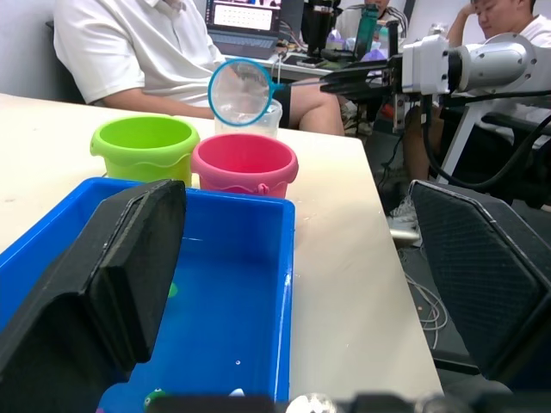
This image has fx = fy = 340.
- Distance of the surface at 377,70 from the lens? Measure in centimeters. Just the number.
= 36.3
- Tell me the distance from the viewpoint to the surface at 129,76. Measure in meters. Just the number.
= 0.816
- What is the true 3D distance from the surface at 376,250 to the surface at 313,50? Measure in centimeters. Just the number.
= 111.9
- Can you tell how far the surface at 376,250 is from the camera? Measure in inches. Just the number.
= 15.2
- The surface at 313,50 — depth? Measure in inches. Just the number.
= 51.0
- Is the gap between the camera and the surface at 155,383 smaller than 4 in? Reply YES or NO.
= NO
